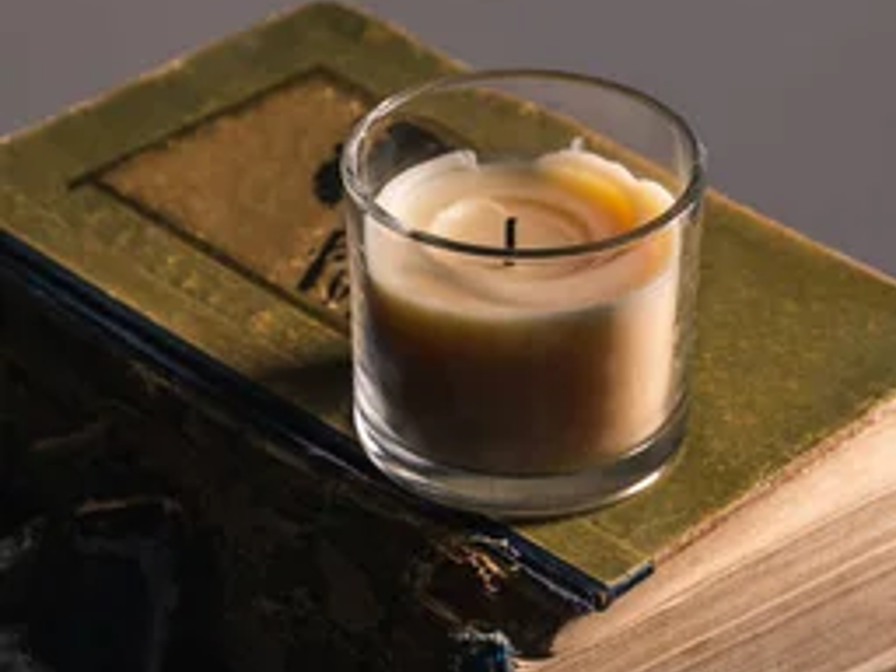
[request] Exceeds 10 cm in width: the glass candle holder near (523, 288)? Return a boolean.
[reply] false
